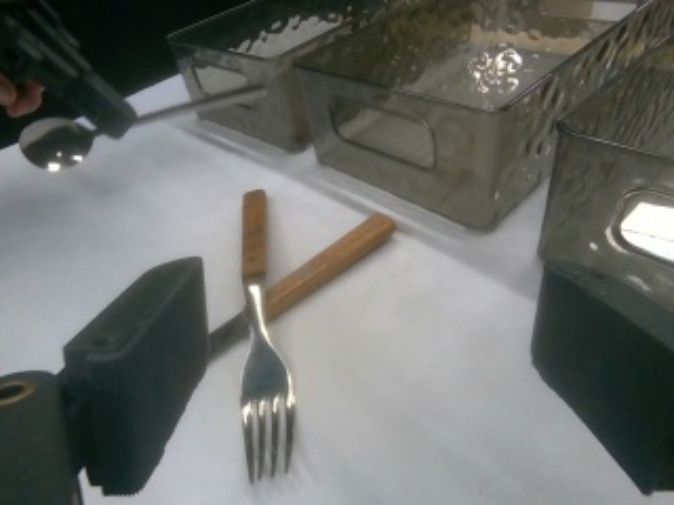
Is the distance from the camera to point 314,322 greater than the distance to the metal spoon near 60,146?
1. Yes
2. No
2. No
